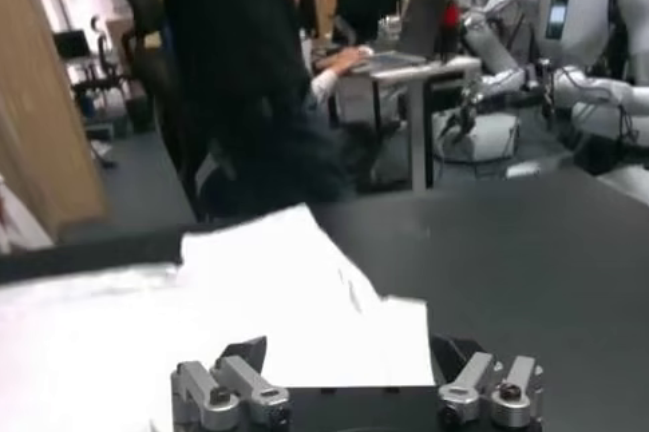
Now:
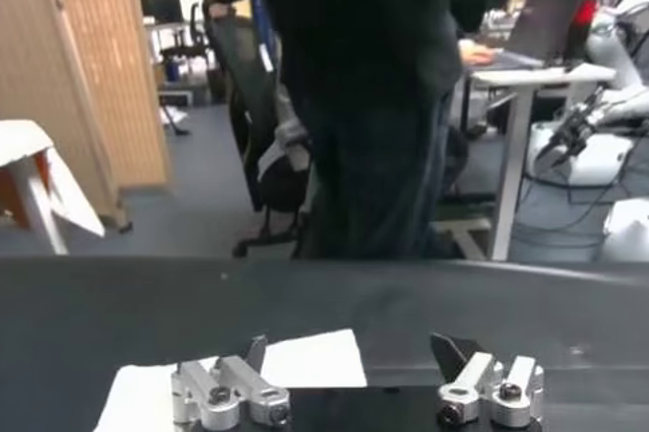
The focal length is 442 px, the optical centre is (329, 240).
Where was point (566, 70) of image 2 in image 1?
[443, 63]
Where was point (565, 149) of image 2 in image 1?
[459, 128]
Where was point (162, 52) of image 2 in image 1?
[74, 88]
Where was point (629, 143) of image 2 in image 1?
[514, 119]
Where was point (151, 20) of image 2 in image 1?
[58, 57]
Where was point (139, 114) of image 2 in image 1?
[69, 150]
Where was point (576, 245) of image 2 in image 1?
hidden
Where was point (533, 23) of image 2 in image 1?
[413, 26]
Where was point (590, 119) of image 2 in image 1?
[474, 101]
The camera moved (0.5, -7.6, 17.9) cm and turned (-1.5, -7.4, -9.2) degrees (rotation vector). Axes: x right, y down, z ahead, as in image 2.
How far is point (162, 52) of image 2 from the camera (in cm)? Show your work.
In image 1: (74, 88)
Lens distortion: small
Corrected for the turn = (74, 88) rotated by (1.5, 7.4, 9.2) degrees = (169, 52)
Shift in x = 169 - 162 = 7 px, too small to triangulate
Estimated depth ≈ 526.7 cm
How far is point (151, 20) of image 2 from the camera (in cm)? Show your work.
In image 1: (58, 57)
Lens distortion: small
Corrected for the turn = (58, 57) rotated by (1.5, 7.4, 9.2) degrees = (159, 21)
Shift in x = 159 - 151 = 8 px, too small to triangulate
Estimated depth ≈ 492.4 cm
